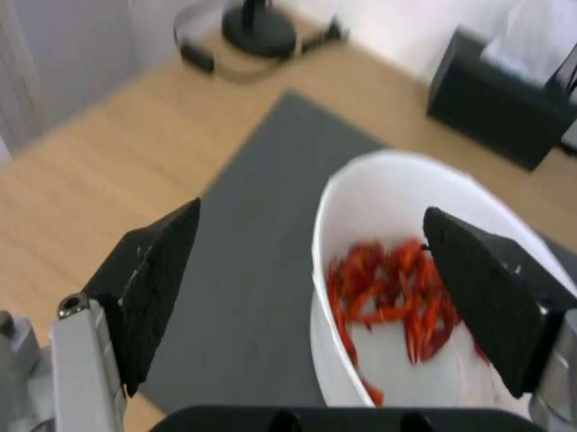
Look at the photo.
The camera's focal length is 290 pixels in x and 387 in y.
<question>Compute the depth of pixel 119,18 in camera coordinates.
[A] 0.777 meters
[B] 0.396 meters</question>
<answer>A</answer>
<question>What distance is the shells at pixel 390,294 from the camera at?
[A] 0.295 meters
[B] 0.146 meters
[C] 0.592 meters</question>
<answer>A</answer>
<question>Range to pixel 428,123?
[A] 0.281 meters
[B] 1.131 meters
[C] 0.564 meters
[D] 0.140 meters</question>
<answer>C</answer>
<question>Can you see whether pixel 164,272 or pixel 371,129 is farther from the camera?
[A] pixel 164,272
[B] pixel 371,129</question>
<answer>B</answer>
